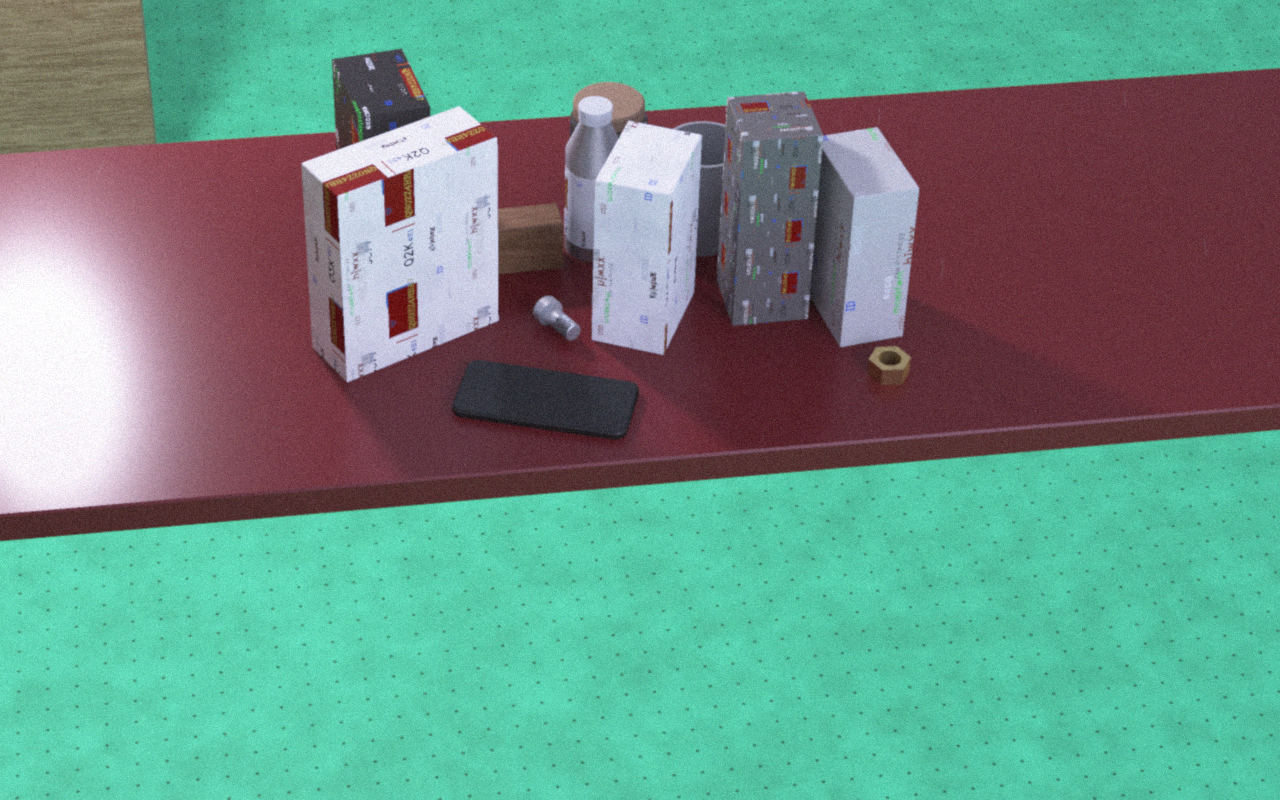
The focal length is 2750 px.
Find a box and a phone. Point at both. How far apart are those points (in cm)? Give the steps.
Box: pixel (768, 207), depth ≈ 236.5 cm
Phone: pixel (546, 399), depth ≈ 234.2 cm
Difference across the image ≈ 25.2 cm
Depth difference = 236.5 - 234.2 = 2.3 cm
Straight-line distance = sqrt(difference across the image^2 + depth difference^2) = sqrt(25.2^2 + 2.3^2) = 25.3 cm
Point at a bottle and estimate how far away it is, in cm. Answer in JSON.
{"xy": [584, 171], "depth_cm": 244.8}
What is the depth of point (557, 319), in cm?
241.3
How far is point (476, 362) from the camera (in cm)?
237.9
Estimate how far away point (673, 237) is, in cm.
234.4
